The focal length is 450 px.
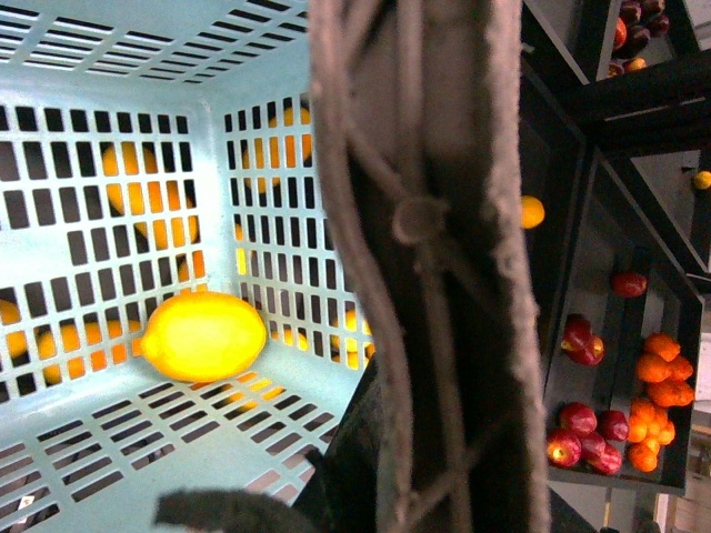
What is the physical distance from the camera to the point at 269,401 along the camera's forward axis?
29.6 centimetres

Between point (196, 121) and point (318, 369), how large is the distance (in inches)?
7.66

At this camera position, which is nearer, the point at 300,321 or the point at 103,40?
the point at 103,40

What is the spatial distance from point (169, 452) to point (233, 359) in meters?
0.07

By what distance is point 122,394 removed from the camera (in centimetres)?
29.4

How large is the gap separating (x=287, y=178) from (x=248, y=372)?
146 millimetres

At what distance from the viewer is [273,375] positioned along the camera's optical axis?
32.5 centimetres

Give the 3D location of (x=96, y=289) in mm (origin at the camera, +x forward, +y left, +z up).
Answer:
(279, 164, -11)

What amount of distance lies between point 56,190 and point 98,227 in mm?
31

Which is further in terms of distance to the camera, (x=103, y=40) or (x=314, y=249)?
(x=314, y=249)

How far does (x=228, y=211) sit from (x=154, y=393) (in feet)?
0.45

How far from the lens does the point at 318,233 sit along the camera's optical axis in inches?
11.30

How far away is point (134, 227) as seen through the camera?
0.30m

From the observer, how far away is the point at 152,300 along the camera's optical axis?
1.020ft

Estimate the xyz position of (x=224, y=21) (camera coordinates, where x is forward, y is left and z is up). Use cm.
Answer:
(20.6, 6.1, 11.8)

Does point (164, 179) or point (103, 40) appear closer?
point (103, 40)

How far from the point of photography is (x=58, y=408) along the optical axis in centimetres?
27.6

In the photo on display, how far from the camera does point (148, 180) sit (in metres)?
0.29

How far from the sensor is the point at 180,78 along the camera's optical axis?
0.921ft

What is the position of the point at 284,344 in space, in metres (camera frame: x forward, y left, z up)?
(0.333, 0.053, -0.054)

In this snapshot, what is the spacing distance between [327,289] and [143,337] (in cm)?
12.6
